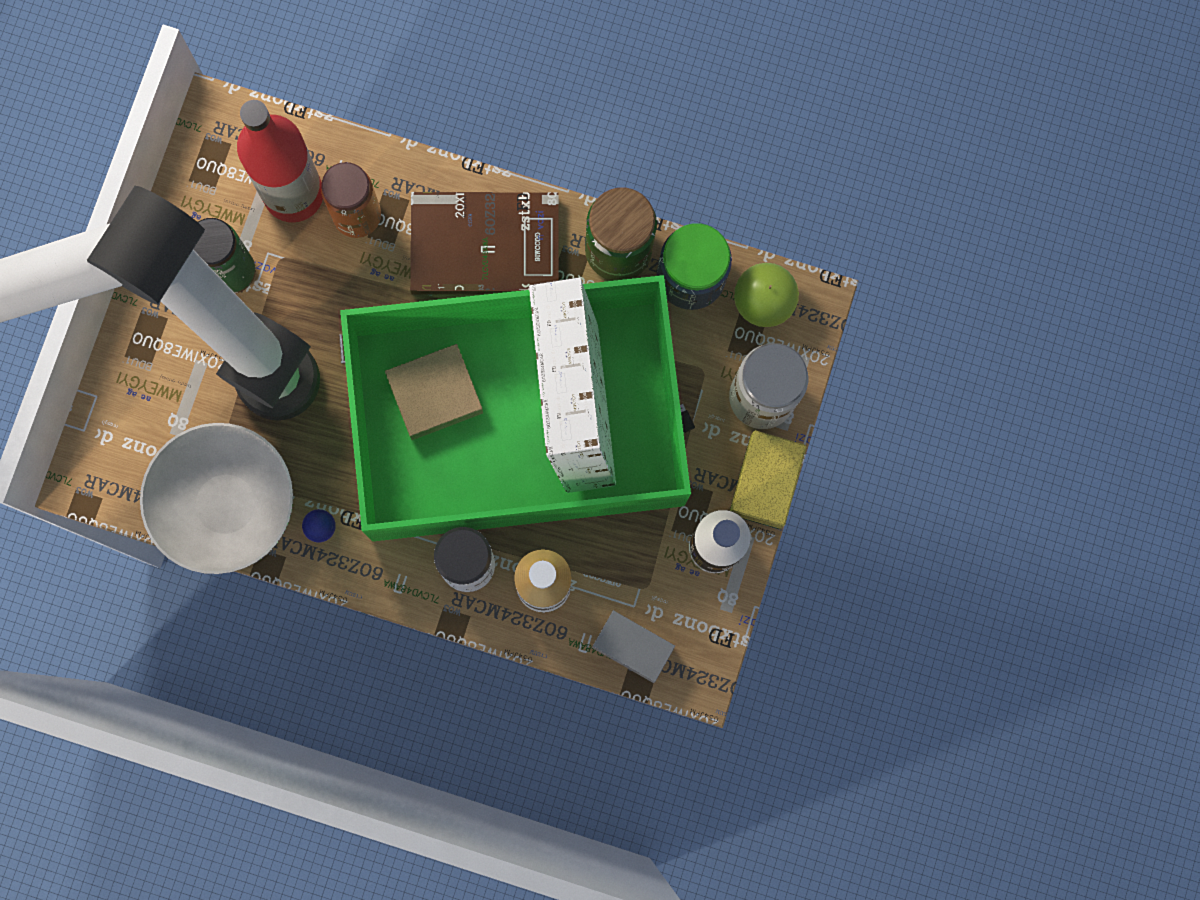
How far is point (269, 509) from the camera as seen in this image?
2242 mm

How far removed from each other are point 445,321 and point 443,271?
66 millimetres

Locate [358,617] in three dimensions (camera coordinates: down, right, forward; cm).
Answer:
(26.7, -38.5, 296.7)

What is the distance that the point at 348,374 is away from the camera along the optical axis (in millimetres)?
2157

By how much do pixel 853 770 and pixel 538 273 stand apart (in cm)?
109.3

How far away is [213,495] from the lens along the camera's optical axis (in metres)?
2.249

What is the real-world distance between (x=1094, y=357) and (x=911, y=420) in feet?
1.057

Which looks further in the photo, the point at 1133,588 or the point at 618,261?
the point at 1133,588

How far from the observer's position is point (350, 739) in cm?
293.8

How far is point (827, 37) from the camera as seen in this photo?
123.23 inches

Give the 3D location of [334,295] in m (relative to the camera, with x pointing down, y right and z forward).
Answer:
(-0.190, -0.327, 2.293)

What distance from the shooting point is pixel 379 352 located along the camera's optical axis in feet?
7.483

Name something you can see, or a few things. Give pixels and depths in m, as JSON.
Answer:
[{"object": "block", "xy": [633, 646], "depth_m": 2.195}, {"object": "jar", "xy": [694, 266], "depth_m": 2.200}]

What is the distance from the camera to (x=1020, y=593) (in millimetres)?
2995

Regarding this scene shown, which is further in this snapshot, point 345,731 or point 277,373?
point 345,731

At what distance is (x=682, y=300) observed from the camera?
2.256 m

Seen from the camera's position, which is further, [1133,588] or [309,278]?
[1133,588]

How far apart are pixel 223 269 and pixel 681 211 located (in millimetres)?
1087
